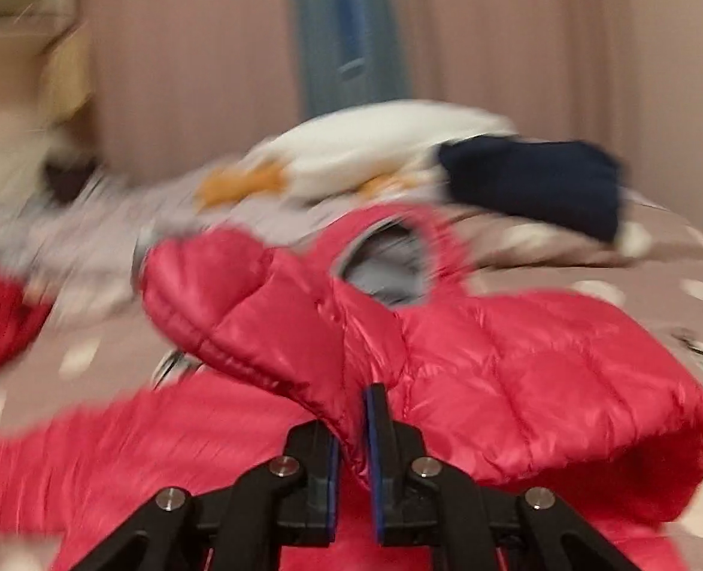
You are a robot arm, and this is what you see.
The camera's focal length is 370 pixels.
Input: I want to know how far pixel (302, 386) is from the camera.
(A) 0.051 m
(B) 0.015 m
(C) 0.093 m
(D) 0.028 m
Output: (C) 0.093 m
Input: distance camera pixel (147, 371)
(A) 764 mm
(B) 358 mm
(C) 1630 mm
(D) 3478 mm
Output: (B) 358 mm
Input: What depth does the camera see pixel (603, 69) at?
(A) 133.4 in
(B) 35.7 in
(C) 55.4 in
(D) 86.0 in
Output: (B) 35.7 in
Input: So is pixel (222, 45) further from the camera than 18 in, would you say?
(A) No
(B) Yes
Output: (B) Yes
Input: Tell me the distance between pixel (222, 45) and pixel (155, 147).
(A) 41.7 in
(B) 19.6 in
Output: (B) 19.6 in
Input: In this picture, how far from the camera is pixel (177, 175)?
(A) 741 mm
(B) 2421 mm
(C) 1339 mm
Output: (C) 1339 mm
